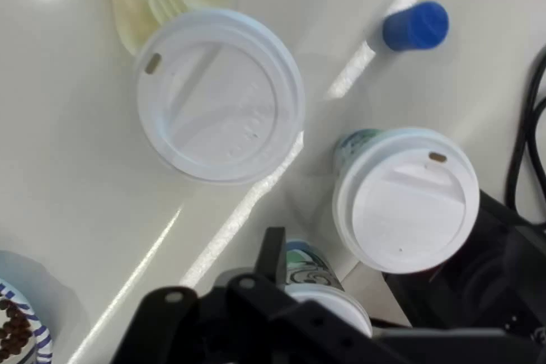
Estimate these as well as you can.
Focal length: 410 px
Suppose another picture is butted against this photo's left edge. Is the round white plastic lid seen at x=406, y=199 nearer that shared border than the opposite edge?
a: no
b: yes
a
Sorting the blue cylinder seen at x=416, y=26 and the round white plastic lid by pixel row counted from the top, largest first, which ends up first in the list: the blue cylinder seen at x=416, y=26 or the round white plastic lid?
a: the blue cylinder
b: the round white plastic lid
b
